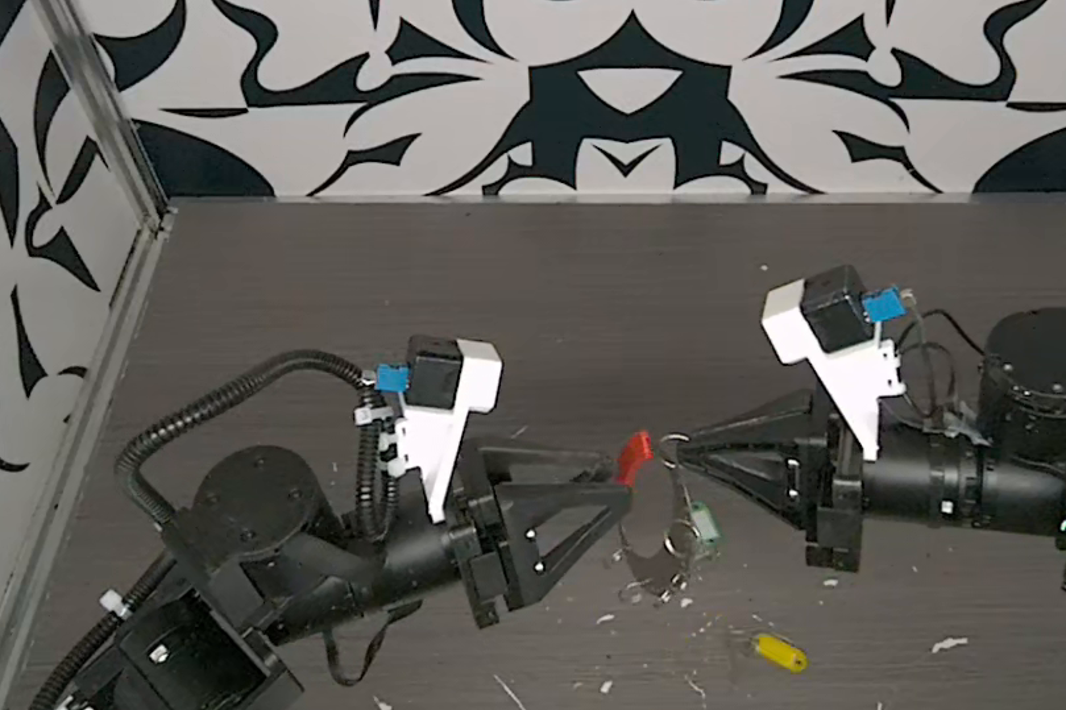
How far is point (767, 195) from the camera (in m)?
1.28
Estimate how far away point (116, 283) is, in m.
1.22
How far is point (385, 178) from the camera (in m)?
1.25
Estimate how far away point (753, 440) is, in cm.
52.5
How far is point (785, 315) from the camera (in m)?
0.48
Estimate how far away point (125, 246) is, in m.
1.26
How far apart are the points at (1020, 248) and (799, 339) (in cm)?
85.2
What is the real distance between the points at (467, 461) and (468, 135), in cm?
71.7
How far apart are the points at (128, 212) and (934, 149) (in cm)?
100.4
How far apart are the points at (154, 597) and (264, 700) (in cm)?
8.4
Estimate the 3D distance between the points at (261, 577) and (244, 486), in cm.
4.3
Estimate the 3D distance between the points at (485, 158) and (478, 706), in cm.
64.4
